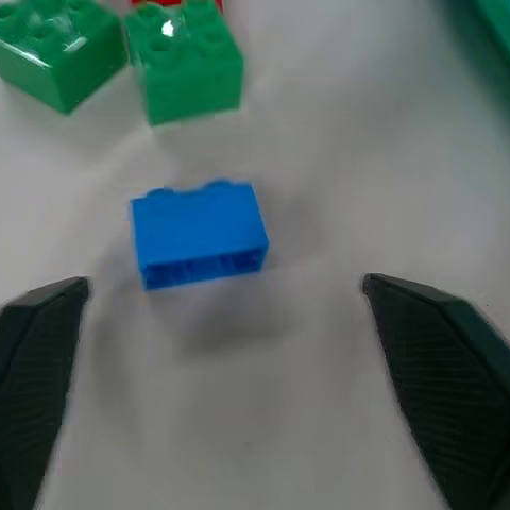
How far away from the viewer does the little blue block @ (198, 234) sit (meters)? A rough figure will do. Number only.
0.10
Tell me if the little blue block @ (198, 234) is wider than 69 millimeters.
No.
